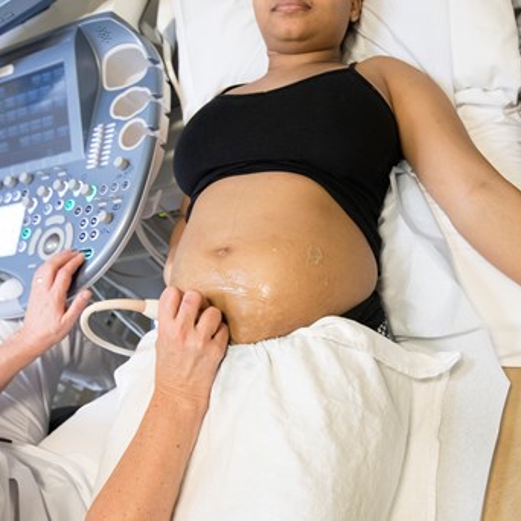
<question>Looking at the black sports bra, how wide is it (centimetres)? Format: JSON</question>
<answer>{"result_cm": 30.0}</answer>
